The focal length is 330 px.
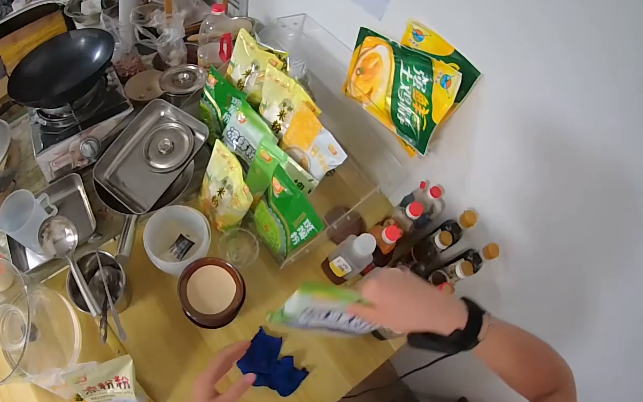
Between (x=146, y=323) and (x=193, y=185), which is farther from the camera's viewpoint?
(x=193, y=185)

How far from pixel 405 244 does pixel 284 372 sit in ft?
1.353

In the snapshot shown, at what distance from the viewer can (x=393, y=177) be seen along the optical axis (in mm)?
897

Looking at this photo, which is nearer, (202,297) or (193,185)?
(202,297)

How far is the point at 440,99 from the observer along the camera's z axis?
1.930ft

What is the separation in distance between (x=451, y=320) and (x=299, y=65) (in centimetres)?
59.8

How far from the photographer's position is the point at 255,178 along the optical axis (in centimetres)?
71.3

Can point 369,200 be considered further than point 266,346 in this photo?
Yes

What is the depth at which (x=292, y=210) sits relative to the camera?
644 millimetres

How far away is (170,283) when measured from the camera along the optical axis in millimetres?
679

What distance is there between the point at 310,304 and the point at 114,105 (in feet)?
2.479

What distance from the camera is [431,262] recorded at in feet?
2.610

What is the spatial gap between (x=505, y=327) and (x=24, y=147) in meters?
1.218

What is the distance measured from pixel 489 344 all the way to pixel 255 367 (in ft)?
1.637

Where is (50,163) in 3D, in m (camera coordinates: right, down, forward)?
(-0.683, -0.107, 0.625)

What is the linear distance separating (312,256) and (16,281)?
2.447ft

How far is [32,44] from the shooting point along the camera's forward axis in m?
1.357

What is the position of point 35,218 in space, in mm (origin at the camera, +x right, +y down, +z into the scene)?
(-618, 32, 516)

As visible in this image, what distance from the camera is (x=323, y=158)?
64.6 cm

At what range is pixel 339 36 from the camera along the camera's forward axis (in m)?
0.770

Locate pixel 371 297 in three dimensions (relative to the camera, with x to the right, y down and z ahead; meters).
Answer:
(0.057, 0.105, 0.351)
